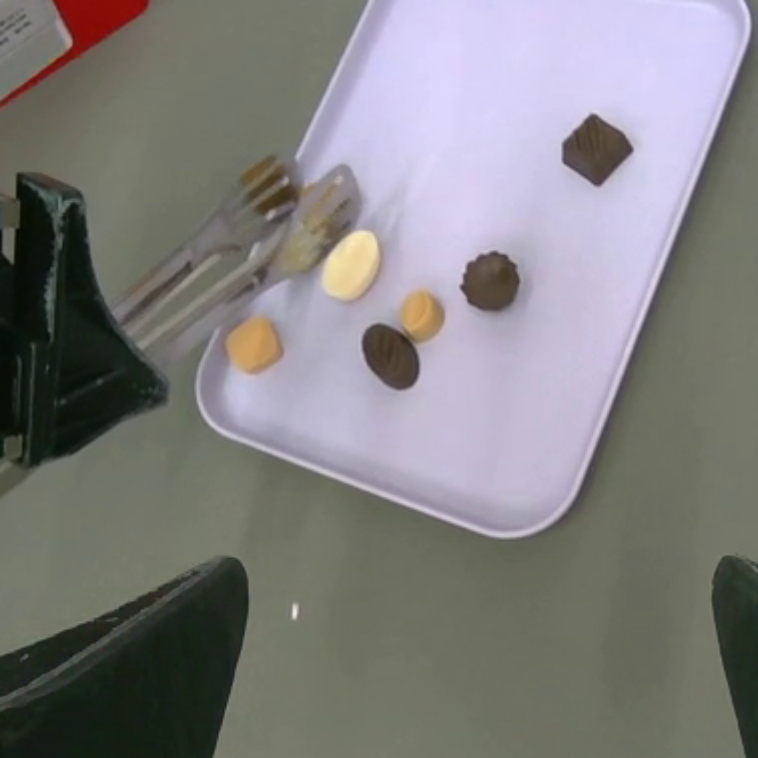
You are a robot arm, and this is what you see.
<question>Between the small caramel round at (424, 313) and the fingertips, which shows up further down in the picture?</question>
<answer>In the picture, the fingertips appear further down.</answer>
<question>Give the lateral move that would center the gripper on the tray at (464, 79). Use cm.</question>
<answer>1.4 cm to the left to line up with the tray at (464, 79).</answer>
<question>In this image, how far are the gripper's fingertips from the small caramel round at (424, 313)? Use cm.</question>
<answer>26.5 cm, roughly.</answer>
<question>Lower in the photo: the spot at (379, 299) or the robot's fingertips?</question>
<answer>The robot's fingertips are lower in the photo.</answer>
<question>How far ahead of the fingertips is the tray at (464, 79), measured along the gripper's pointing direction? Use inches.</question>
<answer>Looks like 14.4 in.</answer>
